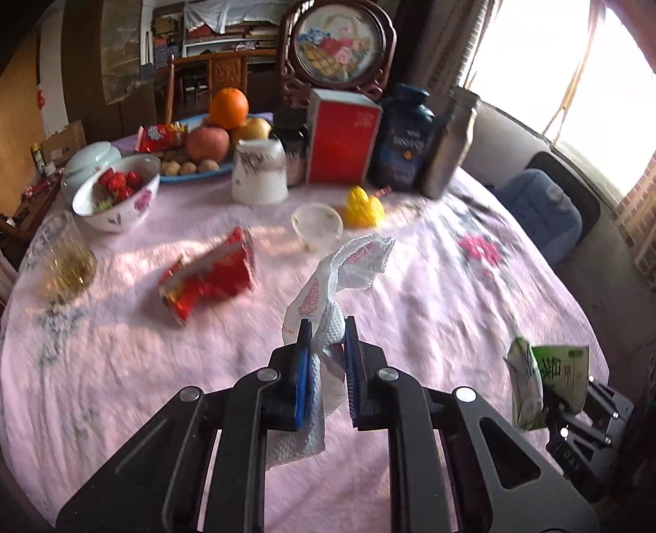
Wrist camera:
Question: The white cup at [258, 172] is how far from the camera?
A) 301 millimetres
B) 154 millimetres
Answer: A) 301 millimetres

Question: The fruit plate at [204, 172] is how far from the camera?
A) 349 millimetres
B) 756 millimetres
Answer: A) 349 millimetres

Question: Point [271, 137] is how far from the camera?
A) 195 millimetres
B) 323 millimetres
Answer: B) 323 millimetres

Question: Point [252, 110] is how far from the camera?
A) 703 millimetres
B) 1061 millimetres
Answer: B) 1061 millimetres

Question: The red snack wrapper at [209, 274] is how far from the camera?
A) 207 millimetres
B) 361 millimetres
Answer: A) 207 millimetres

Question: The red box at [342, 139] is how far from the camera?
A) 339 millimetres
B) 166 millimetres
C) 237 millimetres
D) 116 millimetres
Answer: A) 339 millimetres

